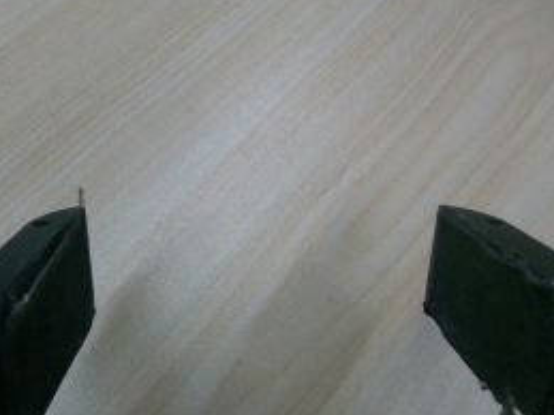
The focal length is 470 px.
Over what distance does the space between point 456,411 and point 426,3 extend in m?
0.132

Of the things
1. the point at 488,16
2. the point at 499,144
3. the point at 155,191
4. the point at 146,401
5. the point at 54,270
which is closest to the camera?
the point at 54,270

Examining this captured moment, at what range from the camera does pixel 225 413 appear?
109 mm

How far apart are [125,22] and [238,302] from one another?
0.100m

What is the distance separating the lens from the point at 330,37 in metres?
0.157

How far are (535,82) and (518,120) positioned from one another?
0.018 meters

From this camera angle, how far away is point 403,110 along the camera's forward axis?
14.9cm

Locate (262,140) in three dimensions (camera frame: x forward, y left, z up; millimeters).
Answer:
(139, 5, 20)

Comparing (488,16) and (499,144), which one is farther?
(488,16)

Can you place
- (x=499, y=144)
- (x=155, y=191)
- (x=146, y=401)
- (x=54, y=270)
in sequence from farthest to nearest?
(x=499, y=144), (x=155, y=191), (x=146, y=401), (x=54, y=270)

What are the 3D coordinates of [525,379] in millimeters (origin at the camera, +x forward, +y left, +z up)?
(74, -37, -26)

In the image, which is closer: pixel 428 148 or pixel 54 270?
pixel 54 270

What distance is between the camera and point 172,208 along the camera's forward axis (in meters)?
0.127

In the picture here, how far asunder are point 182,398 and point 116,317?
2.6cm

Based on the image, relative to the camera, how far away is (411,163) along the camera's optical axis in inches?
5.61

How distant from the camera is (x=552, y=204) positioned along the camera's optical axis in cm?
14.3

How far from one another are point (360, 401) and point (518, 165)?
0.085 m

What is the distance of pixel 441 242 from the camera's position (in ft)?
0.306

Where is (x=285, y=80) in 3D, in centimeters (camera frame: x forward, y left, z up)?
(14.8, -0.2, 4.1)

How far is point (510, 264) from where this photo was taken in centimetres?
7.5

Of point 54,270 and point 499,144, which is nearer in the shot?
point 54,270

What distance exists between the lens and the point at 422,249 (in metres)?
0.132

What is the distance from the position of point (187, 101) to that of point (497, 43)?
0.353ft
